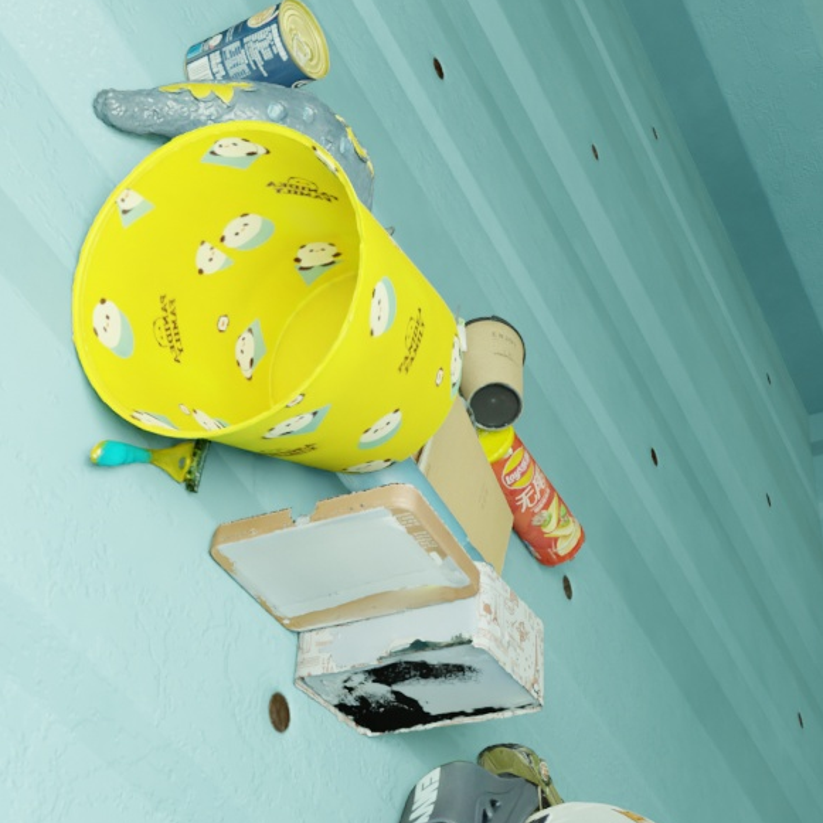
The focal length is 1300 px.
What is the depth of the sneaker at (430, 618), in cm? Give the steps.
Edges: (390, 618), (478, 586)
Physical size across the view ≈ 8.8 cm
Apparent size = √((478 - 390)² + (618 - 586)²) = 94 px
Distance from the camera = focal length · physical size / apparent size = 1300 · 8.8 / 94 = 121.7 cm
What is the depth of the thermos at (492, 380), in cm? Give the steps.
Edges: (496, 316), (489, 431)
Physical size across the view ≈ 12.8 cm
Apparent size = √((496 - 489)² + (431 - 316)²) = 115 px
Distance from the camera = focal length · physical size / apparent size = 1300 · 12.8 / 115 = 144.7 cm
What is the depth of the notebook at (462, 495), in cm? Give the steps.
Edges: (436, 432), (503, 568)
Physical size across the view ≈ 15.2 cm
Apparent size = √((503 - 436)² + (568 - 432)²) = 152 px
Distance from the camera = focal length · physical size / apparent size = 1300 · 15.2 / 152 = 130.0 cm
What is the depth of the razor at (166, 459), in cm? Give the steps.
Edges: (91, 449), (202, 469)
Physical size across the view ≈ 8.1 cm
Apparent size = √((202 - 91)² + (469 - 449)²) = 113 px
Distance from the camera = focal length · physical size / apparent size = 1300 · 8.1 / 113 = 93.2 cm
